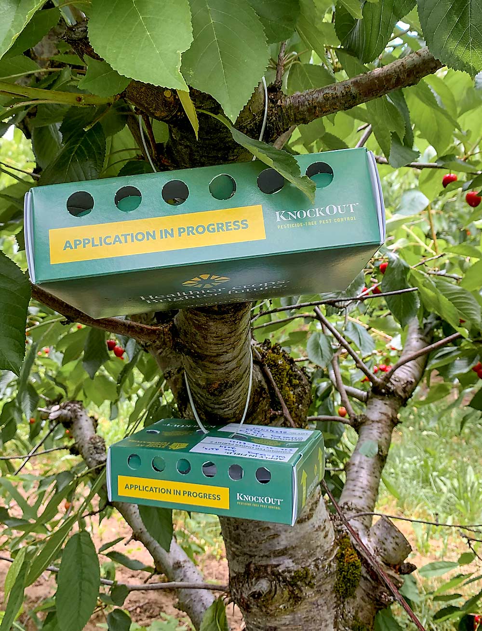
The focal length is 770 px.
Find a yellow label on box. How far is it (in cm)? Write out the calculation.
Location: (156, 234)
Edges: (50, 247), (262, 221)
Apparent size = √((262 − 50)² + (247 − 221)²) = 214 px
Physical size ≈ 13.3 cm
Distance from the camera = focal length × physical size / apparent size = 770 × 13.3 / 214 = 47.9 cm
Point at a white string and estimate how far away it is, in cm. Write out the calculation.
Location: (265, 113)
Edges: (254, 159), (265, 79)
Apparent size = √((265 − 254)² + (159 − 79)²) = 81 px
Physical size ≈ 5.9 cm
Distance from the camera = focal length × physical size / apparent size = 770 × 5.9 / 81 = 56.1 cm
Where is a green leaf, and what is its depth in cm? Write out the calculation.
Location: (273, 159)
Edges: (213, 114), (314, 190)
Apparent size = √((314 − 213)² + (190 − 114)²) = 126 px
Physical size ≈ 7.4 cm
Distance from the camera = focal length × physical size / apparent size = 770 × 7.4 / 126 = 45.2 cm
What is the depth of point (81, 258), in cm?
47.8
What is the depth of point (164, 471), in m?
0.67
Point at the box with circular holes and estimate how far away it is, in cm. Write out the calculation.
Location: (204, 233)
Edges: (28, 251), (383, 215)
Apparent size = √((383 − 28)² + (251 − 215)²) = 357 px
Physical size ≈ 22.3 cm
Distance from the camera = focal length × physical size / apparent size = 770 × 22.3 / 357 = 48.1 cm
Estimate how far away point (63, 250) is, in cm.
47.8
